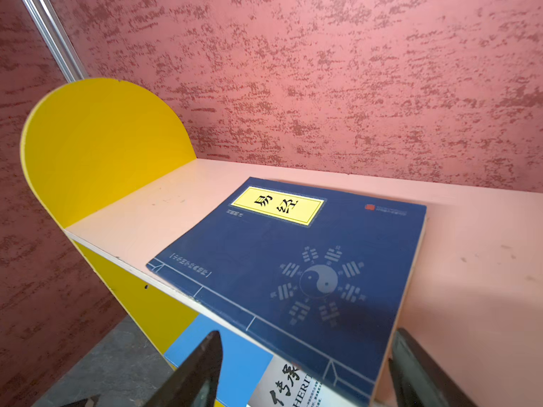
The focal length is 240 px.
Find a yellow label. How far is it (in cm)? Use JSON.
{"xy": [296, 208], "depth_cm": 21.1}
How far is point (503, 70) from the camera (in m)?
0.256
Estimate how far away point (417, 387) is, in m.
0.070
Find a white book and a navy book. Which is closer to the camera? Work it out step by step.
White book: at (291, 402), depth ≈ 28.3 cm
Navy book: at (296, 260), depth ≈ 16.6 cm
Comparison: 16.6 < 28.3
Answer: navy book
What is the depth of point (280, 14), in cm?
31.5
